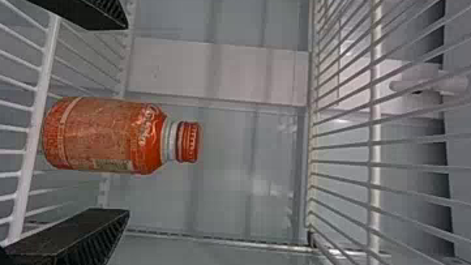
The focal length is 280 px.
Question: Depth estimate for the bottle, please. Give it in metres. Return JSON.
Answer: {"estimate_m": 0.230}

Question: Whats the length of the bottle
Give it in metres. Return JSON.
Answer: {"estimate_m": 0.129}

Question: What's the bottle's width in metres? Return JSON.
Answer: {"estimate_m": 0.059}

